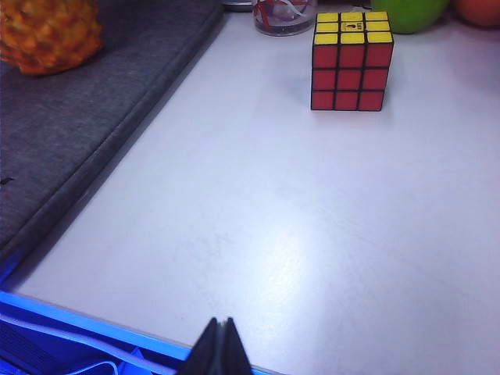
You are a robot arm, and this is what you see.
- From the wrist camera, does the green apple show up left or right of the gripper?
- Right
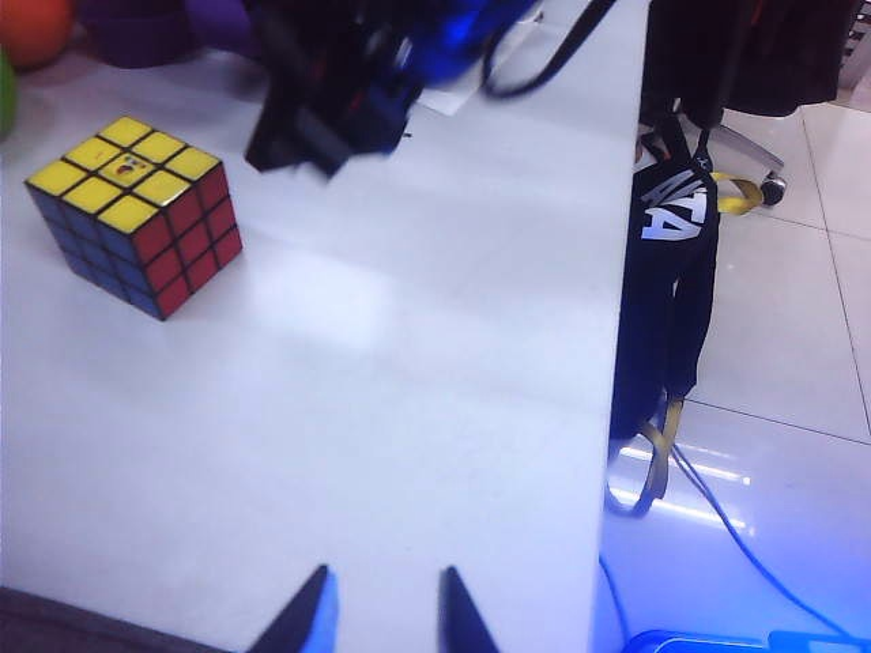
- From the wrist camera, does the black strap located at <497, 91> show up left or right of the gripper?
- Right
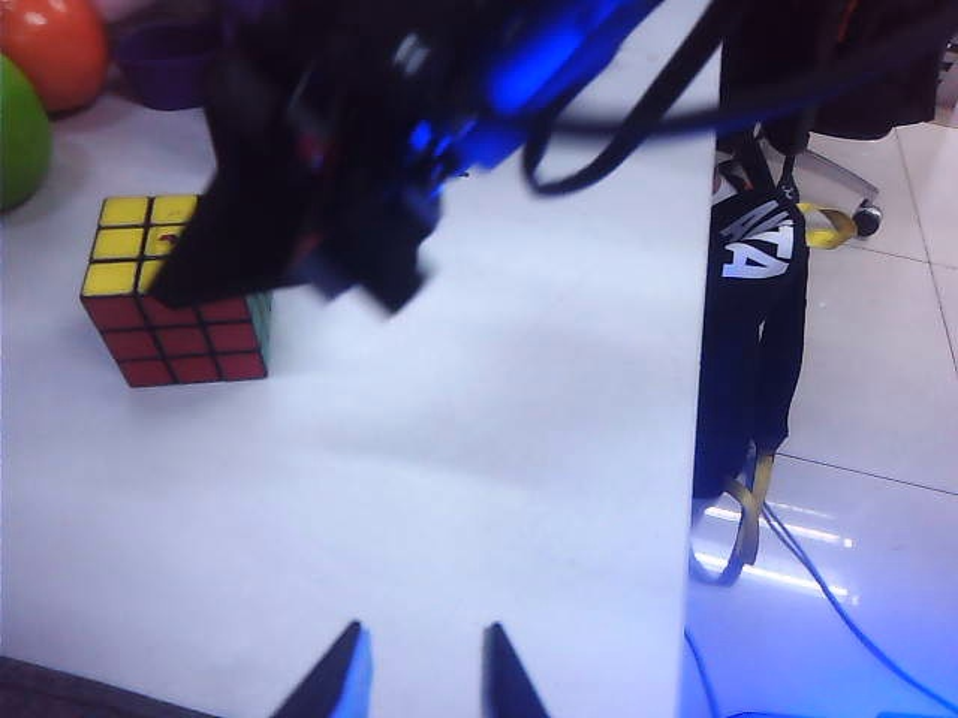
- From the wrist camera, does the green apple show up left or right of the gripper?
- Left
